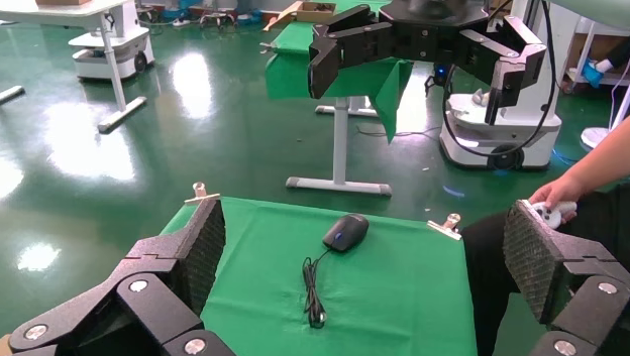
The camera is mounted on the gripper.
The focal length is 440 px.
Which one is farther, camera-wise: pixel [389, 112] or the mouse at pixel [346, 233]?
Pixel [389, 112] is further.
how far the mouse at pixel [346, 233] from pixel [93, 107]
No need to be exact.
Looks like 119 inches.
Let me know the depth of pixel [228, 314]. No need to be exact.
The camera is 28 inches from pixel [228, 314].
